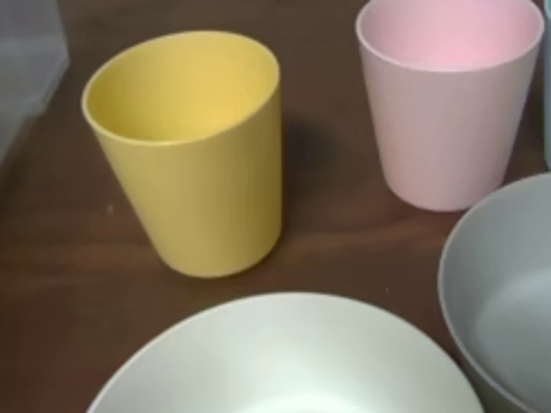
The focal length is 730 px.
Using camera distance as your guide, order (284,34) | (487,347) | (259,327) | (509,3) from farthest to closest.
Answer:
1. (284,34)
2. (509,3)
3. (487,347)
4. (259,327)

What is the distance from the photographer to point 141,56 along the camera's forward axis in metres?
0.297

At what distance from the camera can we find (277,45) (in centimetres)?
46.6

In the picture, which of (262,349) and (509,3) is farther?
(509,3)

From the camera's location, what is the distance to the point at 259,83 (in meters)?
0.295

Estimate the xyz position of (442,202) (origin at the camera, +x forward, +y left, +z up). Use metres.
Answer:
(0.327, -0.077, 0.002)

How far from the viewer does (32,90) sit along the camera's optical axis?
0.414 m

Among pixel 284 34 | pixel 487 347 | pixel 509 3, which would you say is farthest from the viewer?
pixel 284 34

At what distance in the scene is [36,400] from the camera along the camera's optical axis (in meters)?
0.283

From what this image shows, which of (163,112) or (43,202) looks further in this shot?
(43,202)

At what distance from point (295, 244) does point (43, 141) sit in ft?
0.560

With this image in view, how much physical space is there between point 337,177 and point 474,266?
10.6 cm

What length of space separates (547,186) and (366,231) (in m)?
0.087

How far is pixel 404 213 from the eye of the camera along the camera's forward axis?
1.093 ft

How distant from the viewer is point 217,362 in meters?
0.238

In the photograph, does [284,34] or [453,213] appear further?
[284,34]

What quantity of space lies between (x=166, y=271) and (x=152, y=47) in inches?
3.78

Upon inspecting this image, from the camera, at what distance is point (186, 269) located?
0.316m

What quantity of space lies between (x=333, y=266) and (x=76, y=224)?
129 mm

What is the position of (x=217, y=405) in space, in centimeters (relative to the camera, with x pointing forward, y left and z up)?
(24.5, 1.9, -6.7)

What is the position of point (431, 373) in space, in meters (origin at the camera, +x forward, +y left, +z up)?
(0.216, -0.048, -0.051)

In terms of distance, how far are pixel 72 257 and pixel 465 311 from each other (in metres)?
0.181

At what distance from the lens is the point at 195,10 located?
1.699 ft
